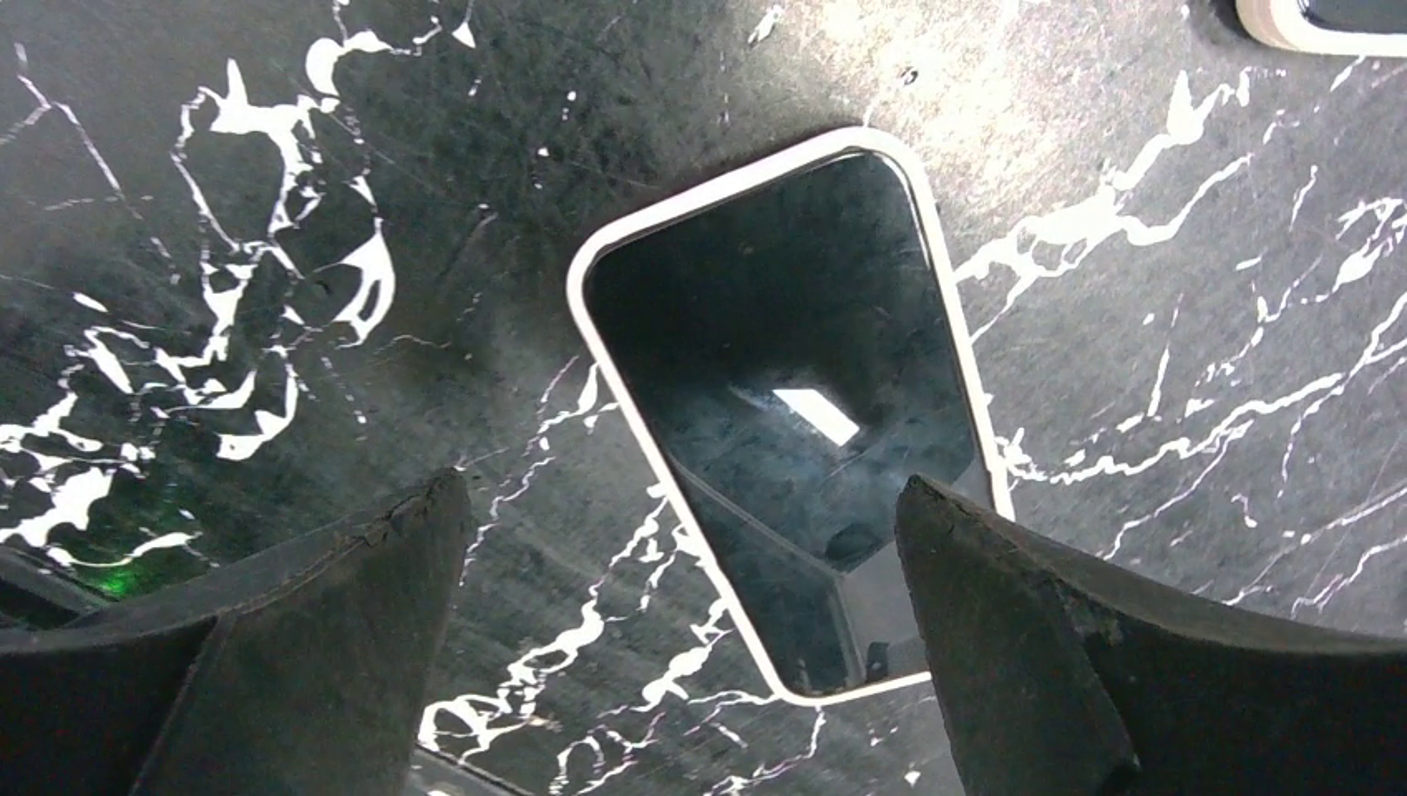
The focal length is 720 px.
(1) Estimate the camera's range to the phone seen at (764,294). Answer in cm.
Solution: 15.0
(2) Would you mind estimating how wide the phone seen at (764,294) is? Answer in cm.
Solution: 7.5
